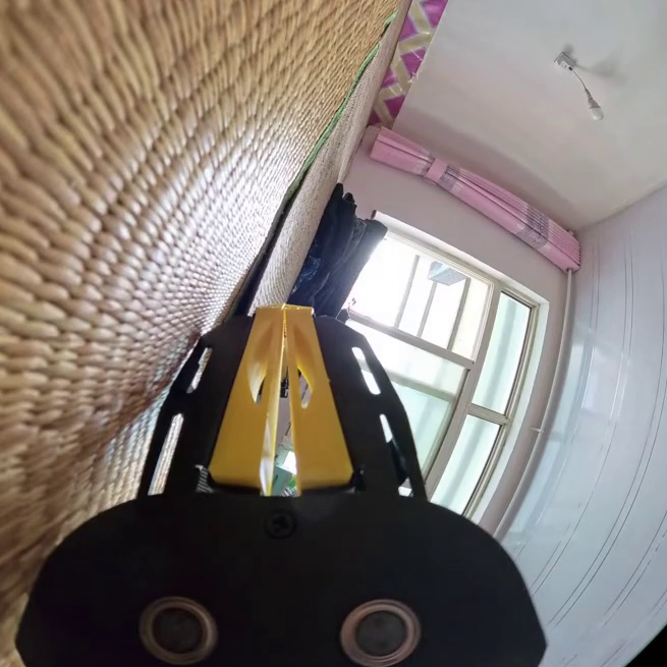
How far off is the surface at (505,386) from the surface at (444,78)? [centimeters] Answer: Approx. 358 centimetres.
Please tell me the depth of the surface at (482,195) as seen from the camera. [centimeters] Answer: Approx. 282 centimetres.
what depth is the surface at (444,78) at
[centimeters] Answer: Approx. 195 centimetres.
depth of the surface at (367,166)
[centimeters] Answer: Approx. 283 centimetres.
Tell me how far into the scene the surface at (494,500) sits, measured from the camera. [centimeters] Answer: Approx. 301 centimetres.
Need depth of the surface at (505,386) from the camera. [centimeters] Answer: Approx. 345 centimetres.
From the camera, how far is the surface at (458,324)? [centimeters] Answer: Approx. 329 centimetres.
